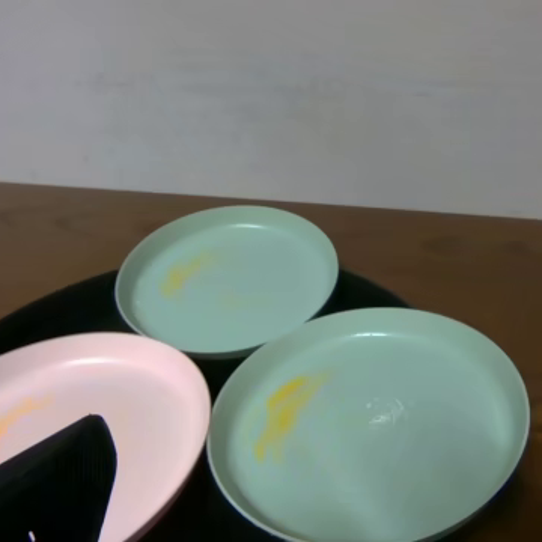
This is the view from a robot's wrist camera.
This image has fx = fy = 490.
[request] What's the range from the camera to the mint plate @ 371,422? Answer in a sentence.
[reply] In camera coordinates, the mint plate @ 371,422 has a depth of 12 inches.
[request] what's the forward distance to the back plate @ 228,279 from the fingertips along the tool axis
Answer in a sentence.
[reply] Depth-wise, along the approach, the back plate @ 228,279 lies in front of the fingers by 12 inches.
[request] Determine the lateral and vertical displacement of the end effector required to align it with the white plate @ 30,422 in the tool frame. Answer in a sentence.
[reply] In the end effector's frame, pointing the fingers straight at the white plate @ 30,422 calls for a shift of 8 inches to the left and 6 inches down.
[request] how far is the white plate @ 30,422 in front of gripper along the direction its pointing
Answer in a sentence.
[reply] Measured along the approach axis, the fingertips are short of the white plate @ 30,422 by 6 inches.
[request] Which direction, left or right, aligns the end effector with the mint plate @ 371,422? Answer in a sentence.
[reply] The mint plate @ 371,422 is positioned to the gripper's right.
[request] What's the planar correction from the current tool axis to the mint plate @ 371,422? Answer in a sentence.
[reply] To center the mint plate @ 371,422 on the tool axis, the gripper moves 1 inch to the right and 5 inches down.
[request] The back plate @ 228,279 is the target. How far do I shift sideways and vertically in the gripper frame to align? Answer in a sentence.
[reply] To center the back plate @ 228,279 on the tool axis, the gripper moves 4 inches to the left and 4 inches down.
